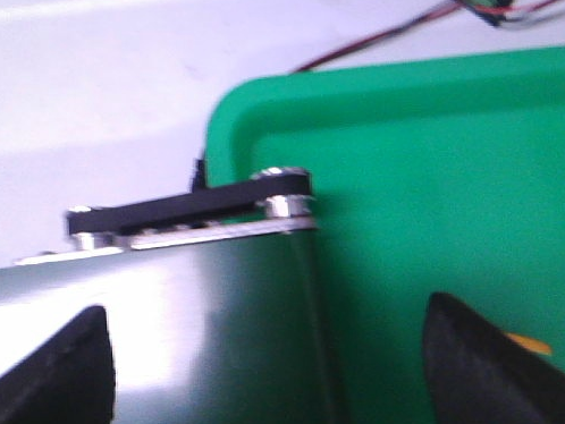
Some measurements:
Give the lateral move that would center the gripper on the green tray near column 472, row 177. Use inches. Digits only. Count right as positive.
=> +4.4
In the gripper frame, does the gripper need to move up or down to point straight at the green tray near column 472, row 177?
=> down
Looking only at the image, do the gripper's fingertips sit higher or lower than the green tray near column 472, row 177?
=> lower
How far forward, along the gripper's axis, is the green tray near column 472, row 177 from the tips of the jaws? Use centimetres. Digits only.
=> 18.9
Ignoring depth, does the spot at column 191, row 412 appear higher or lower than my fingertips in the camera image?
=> lower
